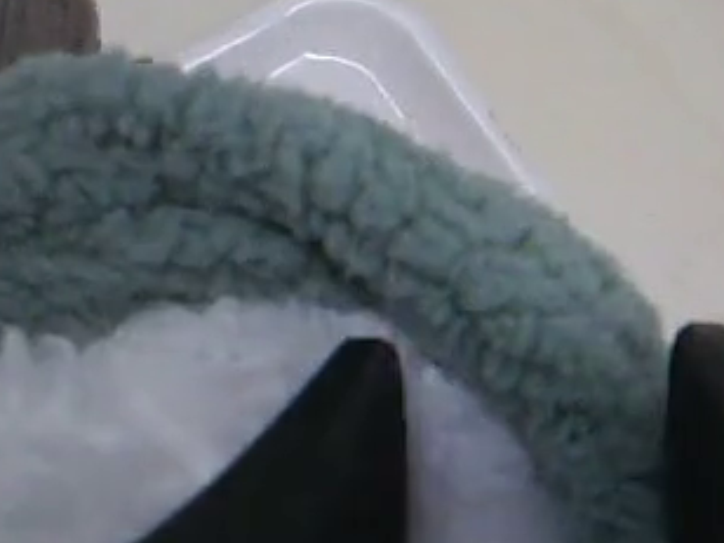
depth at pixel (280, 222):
12.6 centimetres
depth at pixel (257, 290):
12.9 centimetres
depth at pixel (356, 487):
9.5 centimetres
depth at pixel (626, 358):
11.6 centimetres
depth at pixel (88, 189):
12.6 centimetres
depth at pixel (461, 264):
11.8 centimetres
